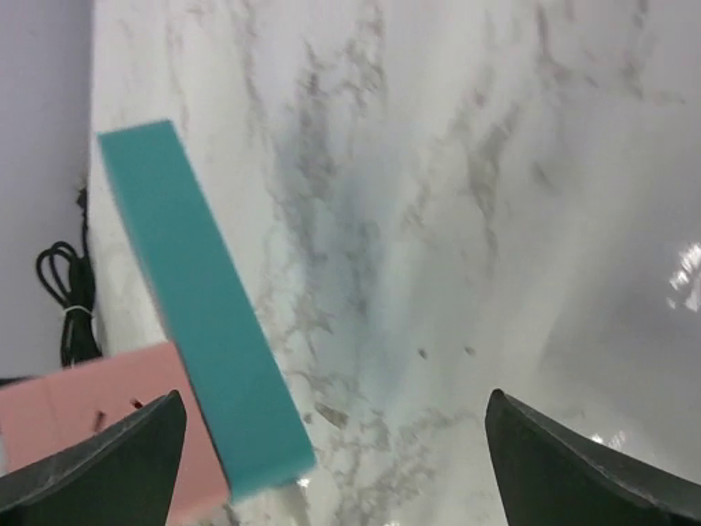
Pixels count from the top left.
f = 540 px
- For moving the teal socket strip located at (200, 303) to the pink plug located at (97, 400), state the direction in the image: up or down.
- Down
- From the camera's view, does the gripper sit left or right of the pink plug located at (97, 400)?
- Right
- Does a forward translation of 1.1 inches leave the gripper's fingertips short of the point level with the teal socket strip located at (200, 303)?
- Yes
